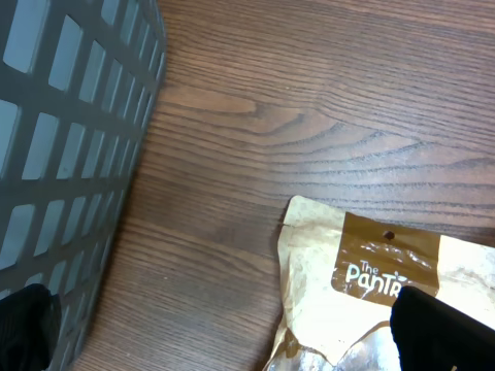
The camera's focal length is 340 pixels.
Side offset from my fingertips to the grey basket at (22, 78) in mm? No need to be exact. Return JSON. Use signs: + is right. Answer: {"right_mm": -65}
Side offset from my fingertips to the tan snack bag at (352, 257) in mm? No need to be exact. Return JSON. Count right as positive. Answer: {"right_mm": 99}
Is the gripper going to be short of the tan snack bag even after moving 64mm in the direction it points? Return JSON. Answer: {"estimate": true}
